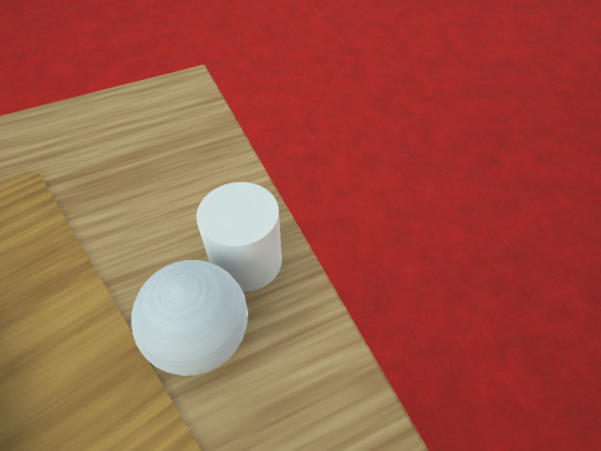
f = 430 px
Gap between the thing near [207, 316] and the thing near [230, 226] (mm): 5mm
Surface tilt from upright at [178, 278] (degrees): 77°
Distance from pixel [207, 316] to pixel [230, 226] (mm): 52mm
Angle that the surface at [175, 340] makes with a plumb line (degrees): 41°
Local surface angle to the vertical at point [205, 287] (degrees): 67°
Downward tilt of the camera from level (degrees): 53°
